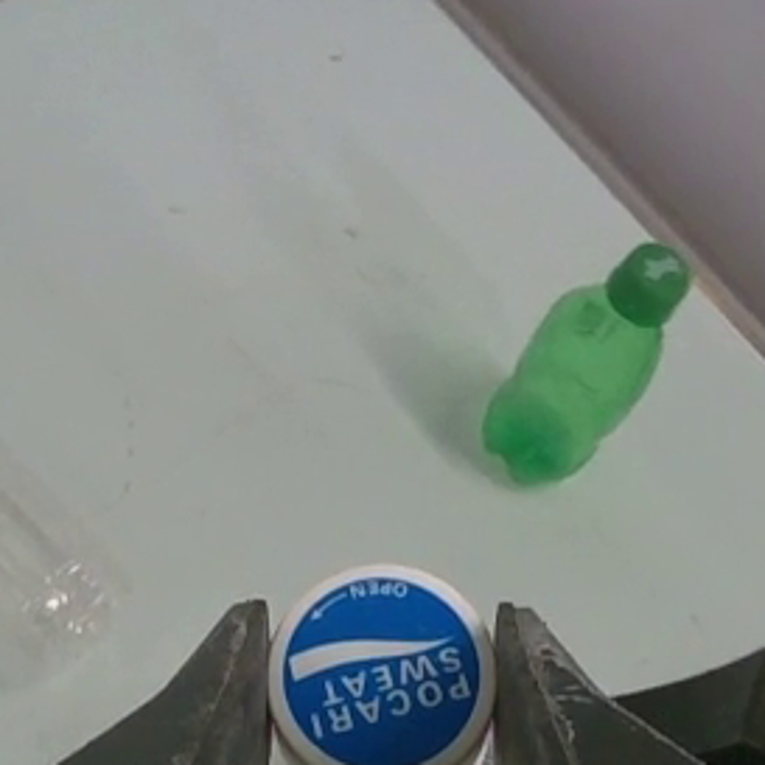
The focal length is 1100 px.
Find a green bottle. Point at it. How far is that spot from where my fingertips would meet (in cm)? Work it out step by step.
Where the fingertips would meet: pixel (388, 637), depth ≈ 14.9 cm
Green bottle: pixel (589, 360), depth ≈ 49.7 cm
Forward = object depth - fingertip depth = 49.7 - 14.9 = 34.8 cm
Right of the fingertips ≈ 8.7 cm
Down from the fingertips ≈ -8.4 cm
Straight-line distance = √(forward² + right² + down²) = √(34.8² + 8.7² + (-8.4)²) = 36.8 cm
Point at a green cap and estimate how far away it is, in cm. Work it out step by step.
Location: (651, 281)
Edge pixels: (620, 315), (680, 255)
Apparent span = √((680 - 620)² + (315 - 255)²) = 85 px
Actual span ≈ 3.4 cm
Depth = focal length · actual span / apparent span = 1100 · 3.4 / 85 = 44.0 cm
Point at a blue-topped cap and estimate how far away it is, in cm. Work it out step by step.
Location: (382, 651)
Edge pixels: (270, 678), (491, 678)
Apparent span = 491 - 270 = 221 px
Actual span ≈ 2.5 cm
Depth = focal length · actual span / apparent span = 1100 · 2.5 / 221 = 12.4 cm
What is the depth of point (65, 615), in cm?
49.3
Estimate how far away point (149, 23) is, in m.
0.656
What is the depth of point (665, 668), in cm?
55.9
